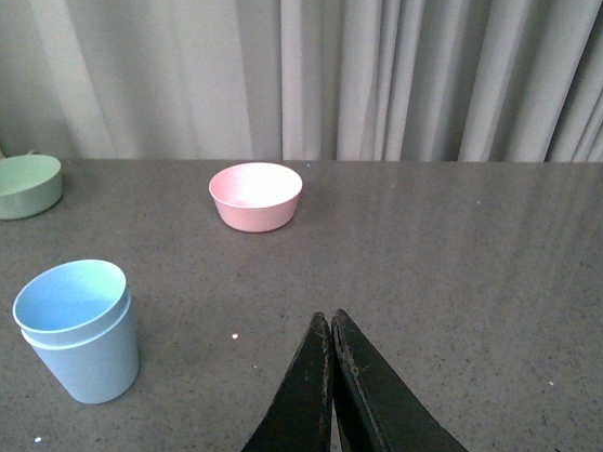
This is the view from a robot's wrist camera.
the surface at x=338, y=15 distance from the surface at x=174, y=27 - 9 in.
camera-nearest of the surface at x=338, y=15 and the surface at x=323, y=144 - The surface at x=338, y=15.
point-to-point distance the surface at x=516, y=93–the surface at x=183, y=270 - 23 in.
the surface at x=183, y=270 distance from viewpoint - 19 in.
